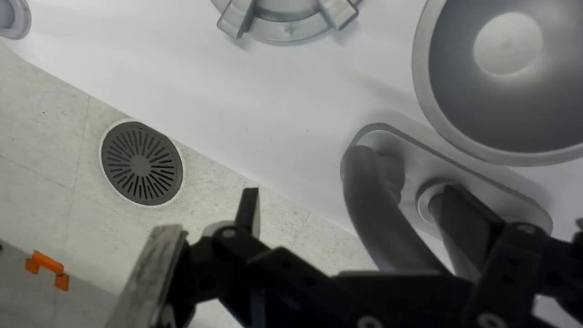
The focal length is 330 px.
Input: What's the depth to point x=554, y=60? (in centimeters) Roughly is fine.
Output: About 25 cm.
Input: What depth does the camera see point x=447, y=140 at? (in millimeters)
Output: I'd estimate 269 mm.
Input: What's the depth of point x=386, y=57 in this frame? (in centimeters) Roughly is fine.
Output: Roughly 26 cm.
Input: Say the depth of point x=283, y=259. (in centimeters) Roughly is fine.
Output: It's roughly 9 cm from the lens.
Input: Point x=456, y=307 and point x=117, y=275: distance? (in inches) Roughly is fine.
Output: They're about 48 in apart.
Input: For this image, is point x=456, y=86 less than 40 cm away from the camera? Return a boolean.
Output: True
